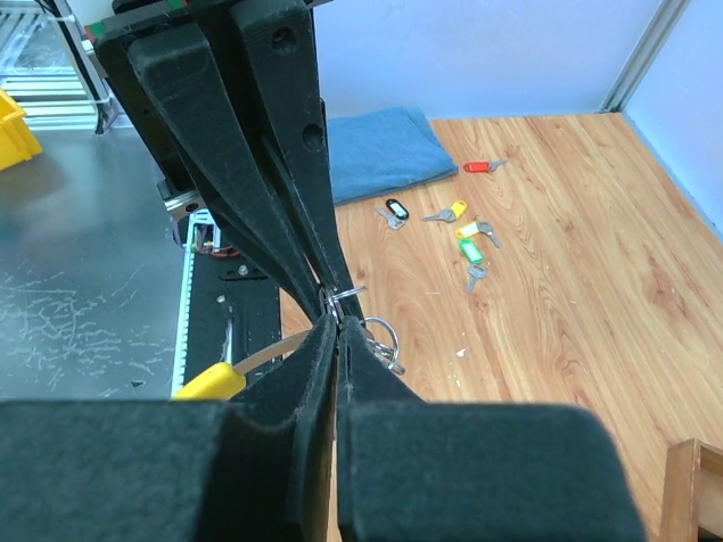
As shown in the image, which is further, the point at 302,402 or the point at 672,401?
the point at 672,401

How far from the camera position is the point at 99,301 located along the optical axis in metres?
0.58

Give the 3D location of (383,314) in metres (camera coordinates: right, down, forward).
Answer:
(0.029, 0.059, 0.598)

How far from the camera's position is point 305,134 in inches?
5.98

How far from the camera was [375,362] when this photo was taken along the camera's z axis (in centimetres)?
10.1

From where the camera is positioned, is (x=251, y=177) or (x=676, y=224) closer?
(x=251, y=177)

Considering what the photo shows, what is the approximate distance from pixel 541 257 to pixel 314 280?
0.58m

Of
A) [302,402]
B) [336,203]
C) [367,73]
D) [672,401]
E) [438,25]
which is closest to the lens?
[302,402]

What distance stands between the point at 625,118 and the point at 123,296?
0.97 meters

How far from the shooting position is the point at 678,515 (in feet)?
1.48

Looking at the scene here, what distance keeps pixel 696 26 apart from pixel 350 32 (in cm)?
59.8

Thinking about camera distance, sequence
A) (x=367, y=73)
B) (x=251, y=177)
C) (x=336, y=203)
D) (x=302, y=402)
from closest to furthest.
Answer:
1. (x=302, y=402)
2. (x=251, y=177)
3. (x=336, y=203)
4. (x=367, y=73)

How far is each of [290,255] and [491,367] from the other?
1.515 ft

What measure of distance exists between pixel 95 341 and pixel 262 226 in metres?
0.50

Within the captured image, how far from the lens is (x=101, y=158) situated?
0.74 metres

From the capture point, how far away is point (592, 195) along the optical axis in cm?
75.9

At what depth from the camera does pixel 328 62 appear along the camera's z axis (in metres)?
0.79

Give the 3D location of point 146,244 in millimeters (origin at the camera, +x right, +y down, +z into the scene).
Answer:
(-313, -39, 639)

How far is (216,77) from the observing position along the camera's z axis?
5.00 inches

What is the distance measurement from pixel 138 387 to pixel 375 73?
65.8 cm

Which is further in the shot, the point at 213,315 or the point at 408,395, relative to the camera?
the point at 213,315

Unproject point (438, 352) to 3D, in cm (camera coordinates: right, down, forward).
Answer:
(9.9, 10.5, 57.0)

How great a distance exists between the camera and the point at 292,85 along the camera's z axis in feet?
0.46
